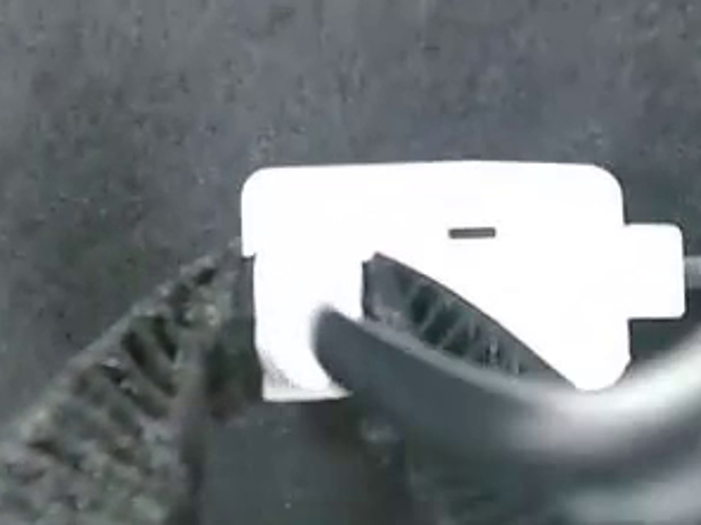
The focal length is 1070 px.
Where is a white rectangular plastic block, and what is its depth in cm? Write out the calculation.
Location: (444, 268)
Opposite edges: (255, 285), (684, 270)
Size in pixels = sqrt((684 - 255)**2 + (285 - 270)**2) = 429 px
True size ~ 5.0 cm
Depth = focal length * true size / size in pixels = 1070 * 5.0 / 429 = 12.5 cm
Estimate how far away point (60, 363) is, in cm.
14.2
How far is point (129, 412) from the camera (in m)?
0.10
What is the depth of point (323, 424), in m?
0.14
